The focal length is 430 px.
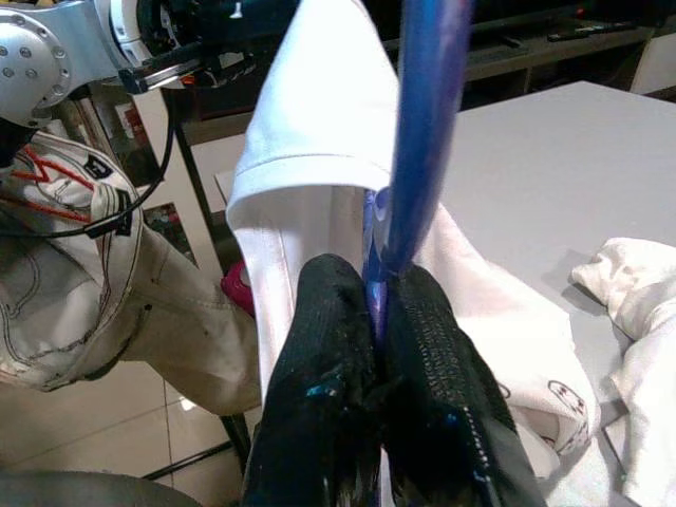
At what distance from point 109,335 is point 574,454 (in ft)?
1.54

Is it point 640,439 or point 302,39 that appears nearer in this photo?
point 302,39

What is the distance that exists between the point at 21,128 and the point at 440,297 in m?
0.34

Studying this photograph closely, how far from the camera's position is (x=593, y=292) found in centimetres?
35.0

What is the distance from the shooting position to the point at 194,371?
60.4 centimetres

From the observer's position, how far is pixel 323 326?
6.5cm

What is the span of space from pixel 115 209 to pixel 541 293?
0.43 metres

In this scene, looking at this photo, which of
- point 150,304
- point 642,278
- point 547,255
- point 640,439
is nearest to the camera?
point 640,439

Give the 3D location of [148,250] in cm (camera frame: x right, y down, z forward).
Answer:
(-22.7, 0.3, 50.2)

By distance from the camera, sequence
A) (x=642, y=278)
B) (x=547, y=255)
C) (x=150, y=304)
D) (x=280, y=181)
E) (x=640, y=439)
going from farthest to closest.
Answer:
(x=150, y=304) > (x=547, y=255) > (x=642, y=278) > (x=640, y=439) > (x=280, y=181)

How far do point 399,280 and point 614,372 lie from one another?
30.1 centimetres

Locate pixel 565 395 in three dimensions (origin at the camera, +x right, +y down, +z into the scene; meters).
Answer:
(0.134, 0.087, 0.245)

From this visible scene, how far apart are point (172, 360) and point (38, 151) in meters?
0.32

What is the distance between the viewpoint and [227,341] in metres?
0.58

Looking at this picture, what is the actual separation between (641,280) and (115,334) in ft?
1.76

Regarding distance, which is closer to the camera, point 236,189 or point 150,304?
point 236,189

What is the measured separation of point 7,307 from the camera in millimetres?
410

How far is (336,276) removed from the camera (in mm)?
77

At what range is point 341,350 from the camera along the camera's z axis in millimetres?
62

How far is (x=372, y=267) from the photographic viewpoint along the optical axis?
0.08 m

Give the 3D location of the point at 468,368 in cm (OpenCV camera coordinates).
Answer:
(1.9, 1.8, 6.1)

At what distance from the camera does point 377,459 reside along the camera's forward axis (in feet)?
0.21

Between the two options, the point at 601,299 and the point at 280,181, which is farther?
the point at 601,299
